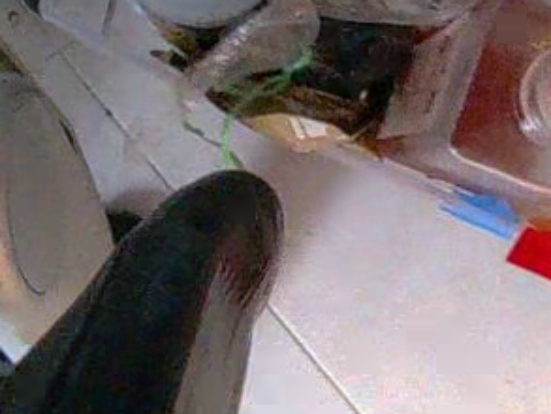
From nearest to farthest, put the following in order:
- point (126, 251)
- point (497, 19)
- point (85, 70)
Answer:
point (126, 251)
point (497, 19)
point (85, 70)

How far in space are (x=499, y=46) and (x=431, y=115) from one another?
41mm

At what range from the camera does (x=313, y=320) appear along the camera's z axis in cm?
64.5

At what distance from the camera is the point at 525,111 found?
0.215m

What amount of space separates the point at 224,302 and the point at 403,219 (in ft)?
1.857

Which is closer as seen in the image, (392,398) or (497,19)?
(497,19)

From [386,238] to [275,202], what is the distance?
0.539 metres

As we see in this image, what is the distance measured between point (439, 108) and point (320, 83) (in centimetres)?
8.8

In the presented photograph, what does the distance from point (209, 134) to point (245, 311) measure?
0.554 meters

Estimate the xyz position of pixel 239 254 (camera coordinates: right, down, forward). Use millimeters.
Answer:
(-4, 5, 84)

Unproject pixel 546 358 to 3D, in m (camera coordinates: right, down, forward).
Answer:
(0.229, 0.128, 0.637)

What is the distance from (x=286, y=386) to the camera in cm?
65.4

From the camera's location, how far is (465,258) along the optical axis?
2.087ft

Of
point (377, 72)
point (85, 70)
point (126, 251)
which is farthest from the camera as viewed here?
point (85, 70)

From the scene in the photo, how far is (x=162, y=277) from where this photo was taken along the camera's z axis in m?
0.073

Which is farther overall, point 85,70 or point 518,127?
point 85,70

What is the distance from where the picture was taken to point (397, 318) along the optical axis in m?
0.641

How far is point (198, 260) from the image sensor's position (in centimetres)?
7.6

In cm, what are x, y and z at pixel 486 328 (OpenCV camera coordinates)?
(17.7, 10.2, 63.8)

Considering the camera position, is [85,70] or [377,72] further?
[85,70]

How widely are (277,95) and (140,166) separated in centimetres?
34.4

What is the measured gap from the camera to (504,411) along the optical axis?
642 millimetres

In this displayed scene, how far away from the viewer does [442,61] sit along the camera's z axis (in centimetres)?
26.8
